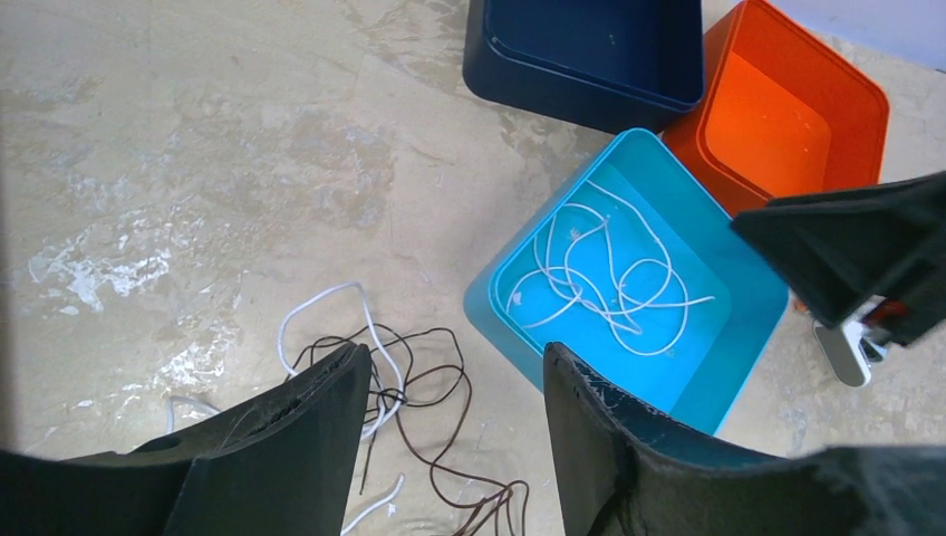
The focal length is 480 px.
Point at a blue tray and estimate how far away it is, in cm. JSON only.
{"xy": [687, 380], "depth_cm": 38.6}
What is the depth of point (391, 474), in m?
0.305
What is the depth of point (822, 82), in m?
0.469
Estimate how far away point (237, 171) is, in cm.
31.1
